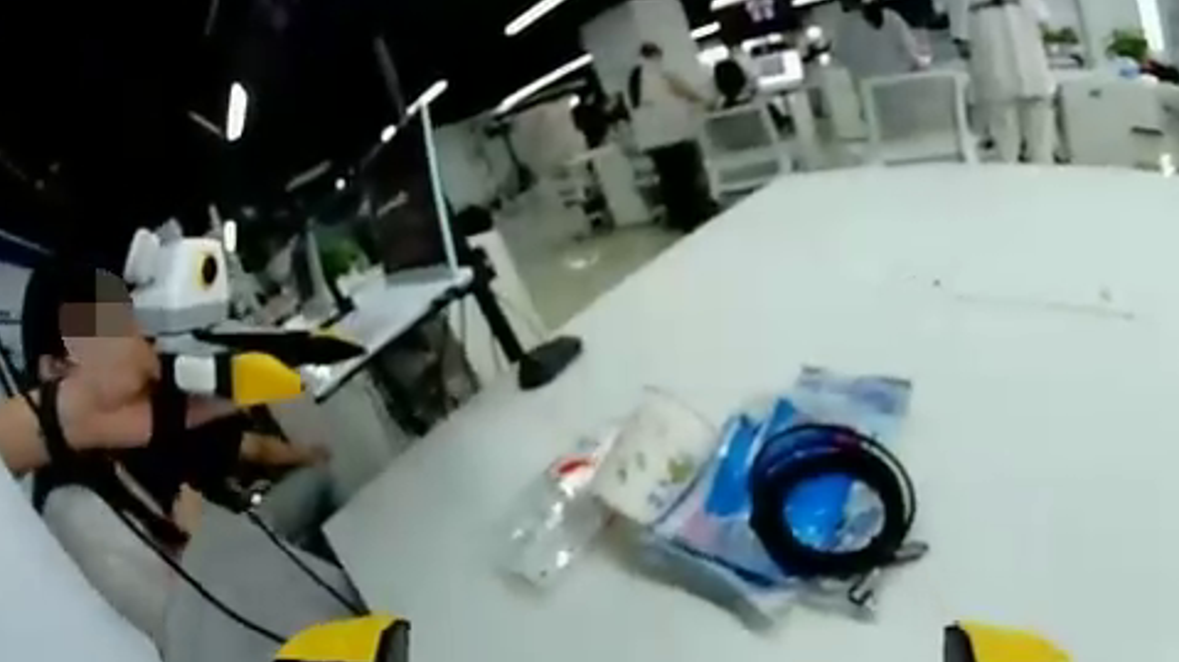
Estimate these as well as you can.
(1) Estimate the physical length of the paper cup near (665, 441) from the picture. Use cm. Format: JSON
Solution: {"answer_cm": 8.3}
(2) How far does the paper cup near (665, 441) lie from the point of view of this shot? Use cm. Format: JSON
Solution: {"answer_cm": 34.3}
